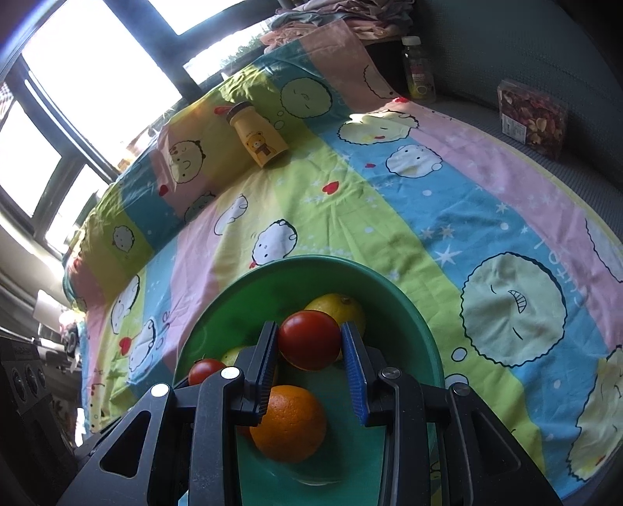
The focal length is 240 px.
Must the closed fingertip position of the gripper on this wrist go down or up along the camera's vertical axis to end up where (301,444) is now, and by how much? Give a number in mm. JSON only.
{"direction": "down", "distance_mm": 86}

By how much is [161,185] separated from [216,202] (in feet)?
0.541

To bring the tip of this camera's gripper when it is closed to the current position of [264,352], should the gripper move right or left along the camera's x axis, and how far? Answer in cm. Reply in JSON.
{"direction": "left", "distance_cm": 1.9}

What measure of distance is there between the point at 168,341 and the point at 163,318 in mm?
69

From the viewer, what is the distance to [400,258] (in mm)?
228

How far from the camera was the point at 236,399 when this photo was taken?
7.0 cm

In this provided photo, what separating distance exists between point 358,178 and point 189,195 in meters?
0.380

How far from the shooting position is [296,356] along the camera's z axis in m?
0.107

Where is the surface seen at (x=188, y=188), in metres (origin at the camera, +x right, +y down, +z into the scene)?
(-0.269, -0.174, 0.467)

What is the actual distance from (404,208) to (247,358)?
239 millimetres

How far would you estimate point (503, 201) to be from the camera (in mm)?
207

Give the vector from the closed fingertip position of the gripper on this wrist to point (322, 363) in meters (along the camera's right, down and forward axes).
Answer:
(0.005, 0.010, -0.021)

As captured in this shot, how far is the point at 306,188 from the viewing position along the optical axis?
34.5 centimetres

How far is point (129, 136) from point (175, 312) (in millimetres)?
1155

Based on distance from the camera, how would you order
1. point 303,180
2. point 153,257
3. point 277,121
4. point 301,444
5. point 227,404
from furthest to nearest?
point 153,257
point 277,121
point 303,180
point 301,444
point 227,404

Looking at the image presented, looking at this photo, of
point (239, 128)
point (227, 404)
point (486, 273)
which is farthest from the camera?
point (239, 128)

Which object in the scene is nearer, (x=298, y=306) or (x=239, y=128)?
(x=298, y=306)

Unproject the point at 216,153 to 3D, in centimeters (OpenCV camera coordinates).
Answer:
(-20.0, -24.3, 44.8)

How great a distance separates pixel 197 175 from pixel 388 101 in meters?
0.462

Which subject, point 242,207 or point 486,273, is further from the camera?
point 242,207

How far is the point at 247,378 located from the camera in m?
0.076

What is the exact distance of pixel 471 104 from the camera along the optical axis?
334mm

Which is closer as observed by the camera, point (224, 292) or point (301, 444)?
point (301, 444)

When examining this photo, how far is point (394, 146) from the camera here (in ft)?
1.090

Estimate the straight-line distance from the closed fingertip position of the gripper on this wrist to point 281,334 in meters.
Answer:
0.023

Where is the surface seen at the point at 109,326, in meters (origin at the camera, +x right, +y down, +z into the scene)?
(-0.526, 0.159, 0.454)

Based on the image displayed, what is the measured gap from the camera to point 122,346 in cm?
36.6
